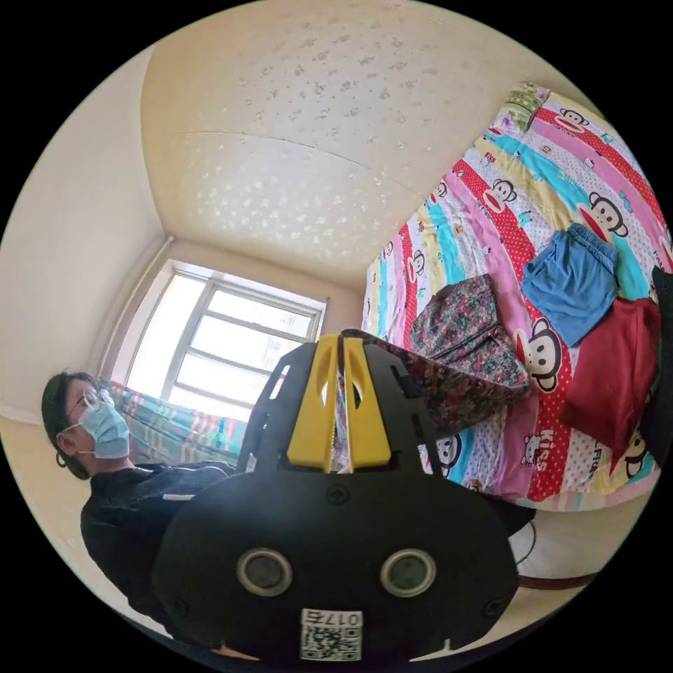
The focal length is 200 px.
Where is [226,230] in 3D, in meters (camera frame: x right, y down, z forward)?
(-0.981, -1.027, 1.433)

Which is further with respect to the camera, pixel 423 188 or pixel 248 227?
pixel 248 227

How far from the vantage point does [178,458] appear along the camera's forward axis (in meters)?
0.96

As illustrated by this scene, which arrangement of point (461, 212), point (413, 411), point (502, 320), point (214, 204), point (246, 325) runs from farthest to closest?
1. point (246, 325)
2. point (214, 204)
3. point (461, 212)
4. point (502, 320)
5. point (413, 411)

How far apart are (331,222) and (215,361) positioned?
1.48 m

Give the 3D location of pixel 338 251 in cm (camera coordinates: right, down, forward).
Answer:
(2.5, -77.9, 153.4)

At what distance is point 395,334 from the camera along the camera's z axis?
99.4 centimetres

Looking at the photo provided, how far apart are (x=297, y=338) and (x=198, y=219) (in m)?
1.49

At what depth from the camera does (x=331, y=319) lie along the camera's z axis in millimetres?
1803

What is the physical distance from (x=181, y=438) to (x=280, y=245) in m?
1.73

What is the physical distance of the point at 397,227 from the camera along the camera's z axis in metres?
1.21

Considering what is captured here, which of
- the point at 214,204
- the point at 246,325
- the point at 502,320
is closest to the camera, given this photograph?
the point at 502,320

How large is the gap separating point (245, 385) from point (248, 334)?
474 millimetres

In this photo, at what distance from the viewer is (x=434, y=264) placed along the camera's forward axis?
791mm

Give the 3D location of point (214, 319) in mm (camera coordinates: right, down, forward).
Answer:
(-1158, -243, 1666)

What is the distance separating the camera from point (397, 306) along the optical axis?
1.06 meters

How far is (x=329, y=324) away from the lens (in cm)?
178.1

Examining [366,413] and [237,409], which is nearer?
[366,413]

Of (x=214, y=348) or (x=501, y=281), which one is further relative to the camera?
(x=214, y=348)

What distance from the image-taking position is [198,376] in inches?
57.73

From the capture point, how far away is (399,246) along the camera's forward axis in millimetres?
1179

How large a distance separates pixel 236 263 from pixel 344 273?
41.76 inches

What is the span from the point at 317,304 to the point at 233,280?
2.893ft
